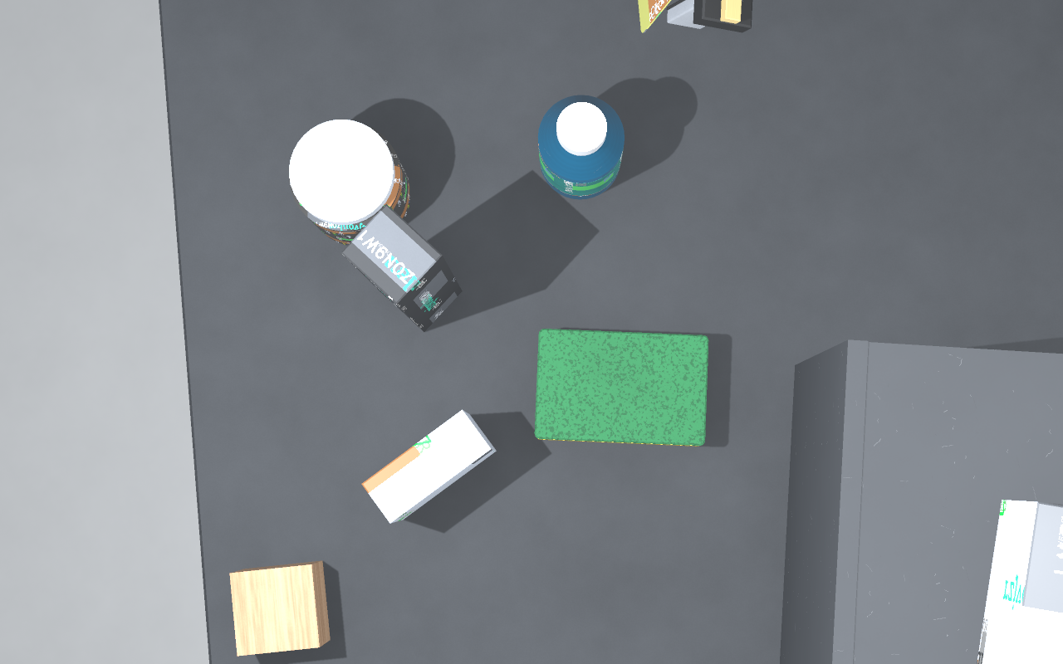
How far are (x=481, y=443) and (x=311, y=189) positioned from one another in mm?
183

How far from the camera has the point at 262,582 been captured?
3.667ft

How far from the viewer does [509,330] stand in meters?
1.178

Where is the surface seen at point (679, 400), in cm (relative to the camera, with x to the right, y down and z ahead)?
(9.3, 4.3, 114.2)

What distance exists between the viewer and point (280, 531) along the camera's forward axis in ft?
3.841

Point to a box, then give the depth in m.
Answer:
(404, 267), 0.986 m

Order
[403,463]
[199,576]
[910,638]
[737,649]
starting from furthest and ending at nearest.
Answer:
[199,576]
[737,649]
[403,463]
[910,638]

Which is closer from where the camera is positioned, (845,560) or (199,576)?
(845,560)

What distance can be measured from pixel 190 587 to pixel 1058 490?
3.407 feet

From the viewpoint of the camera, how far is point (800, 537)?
1.092m

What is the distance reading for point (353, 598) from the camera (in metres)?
1.166

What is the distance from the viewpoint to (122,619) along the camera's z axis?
5.804 ft

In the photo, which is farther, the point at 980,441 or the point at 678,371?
the point at 678,371

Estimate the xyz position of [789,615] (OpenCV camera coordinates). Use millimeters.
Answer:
(160, 176, 1125)

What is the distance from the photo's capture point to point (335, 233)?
1.122 metres

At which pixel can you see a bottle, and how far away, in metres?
(580, 146), 1.075 metres

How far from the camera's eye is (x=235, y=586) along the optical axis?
111.8 cm

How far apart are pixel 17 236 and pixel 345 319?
0.738 m

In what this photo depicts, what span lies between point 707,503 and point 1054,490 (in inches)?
10.80
